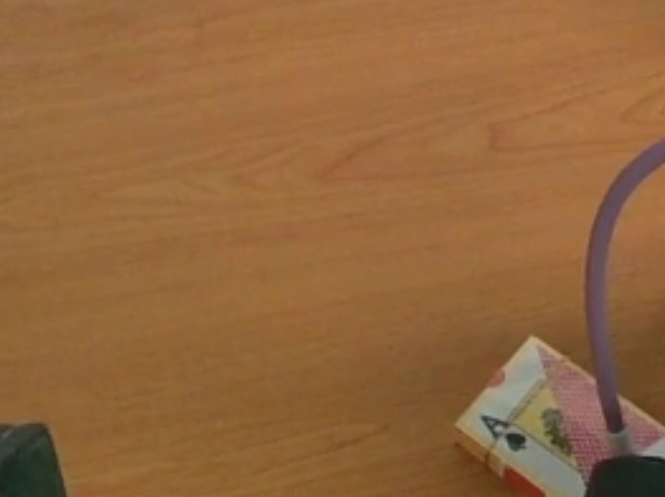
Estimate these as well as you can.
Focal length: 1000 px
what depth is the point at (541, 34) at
About 0.671 metres.
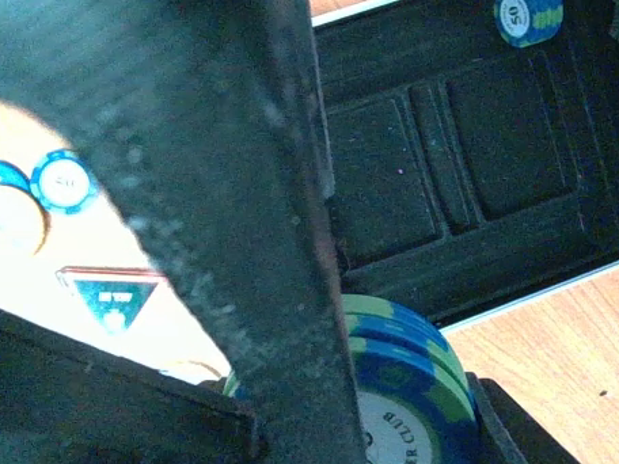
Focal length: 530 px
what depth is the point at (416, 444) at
About 0.066 metres.
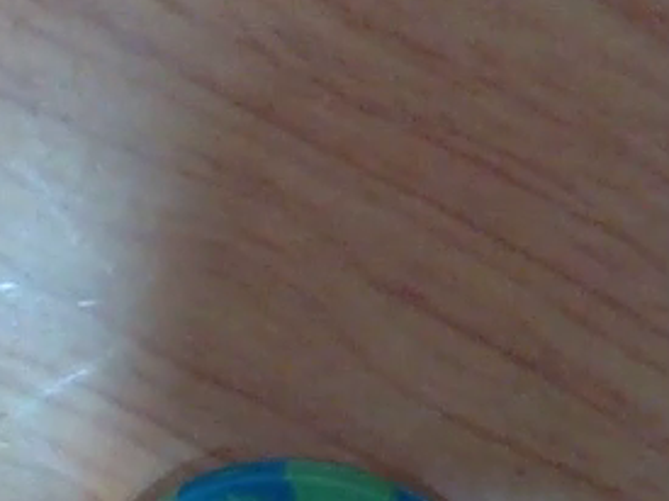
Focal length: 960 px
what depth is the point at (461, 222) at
About 0.077 metres.
